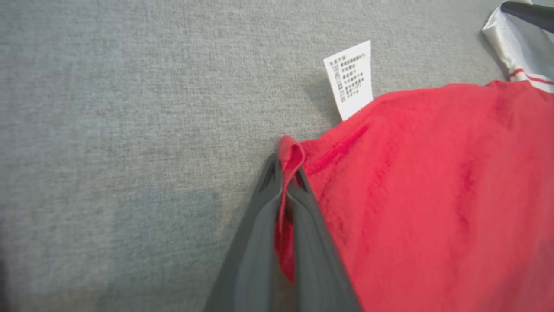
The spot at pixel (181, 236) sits 8.1 centimeters from the camera.
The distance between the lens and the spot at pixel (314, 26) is 12.9 centimeters.
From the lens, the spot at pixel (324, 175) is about 10.4 centimeters away.
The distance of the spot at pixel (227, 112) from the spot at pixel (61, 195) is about 6.9 centimeters.
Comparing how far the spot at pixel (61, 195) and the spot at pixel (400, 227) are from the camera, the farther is the spot at pixel (400, 227).
